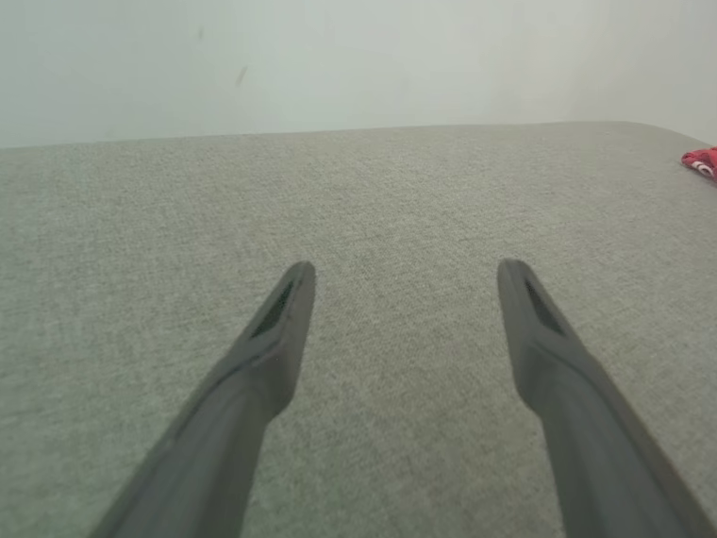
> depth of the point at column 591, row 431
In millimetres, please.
63 millimetres
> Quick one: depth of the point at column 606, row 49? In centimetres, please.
62.9 centimetres
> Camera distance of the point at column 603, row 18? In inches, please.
23.4 inches
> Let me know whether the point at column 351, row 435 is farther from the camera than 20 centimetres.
no
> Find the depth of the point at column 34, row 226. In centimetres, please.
15.0 centimetres
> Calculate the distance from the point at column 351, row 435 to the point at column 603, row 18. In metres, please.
0.718 metres
